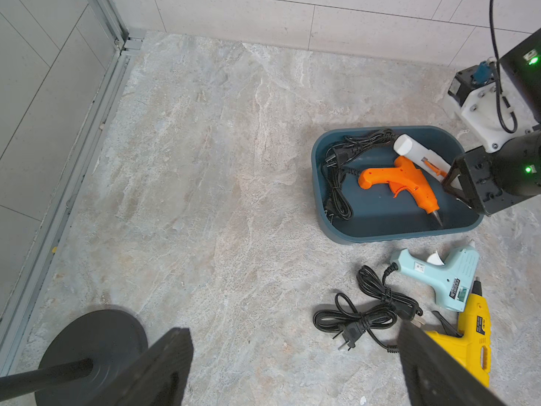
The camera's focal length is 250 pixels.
Question: If the camera had to dodge the pale blue glue gun @ (448, 273), which way should it dodge, right or left?
Answer: left

Question: Turned upside down, would this picture show the orange glue gun @ (398, 183) on the gripper's right?
Answer: no

Question: Would the pale blue glue gun @ (448, 273) sit on the right once the photo is rotated through 180 degrees?
Answer: no

Question: If the items were listed from top to bottom as they appear in the image, would the orange glue gun @ (398, 183) come before the yellow glue gun @ (475, 330)?
Answer: yes

